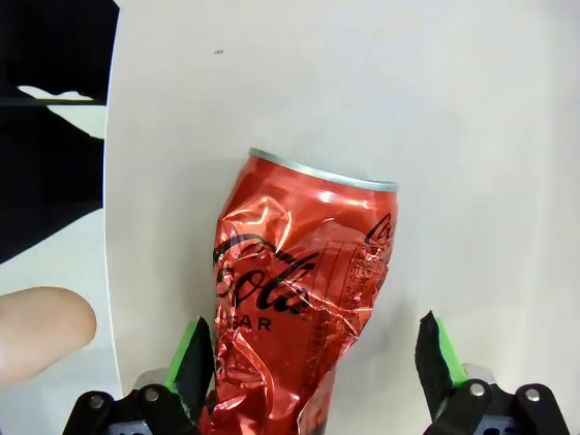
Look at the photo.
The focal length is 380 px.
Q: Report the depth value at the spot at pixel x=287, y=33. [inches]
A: 5.4
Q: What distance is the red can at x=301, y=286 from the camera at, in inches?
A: 4.1
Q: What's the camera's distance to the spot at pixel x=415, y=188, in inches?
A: 5.8
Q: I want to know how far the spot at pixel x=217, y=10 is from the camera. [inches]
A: 5.3
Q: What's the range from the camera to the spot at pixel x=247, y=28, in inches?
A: 5.4
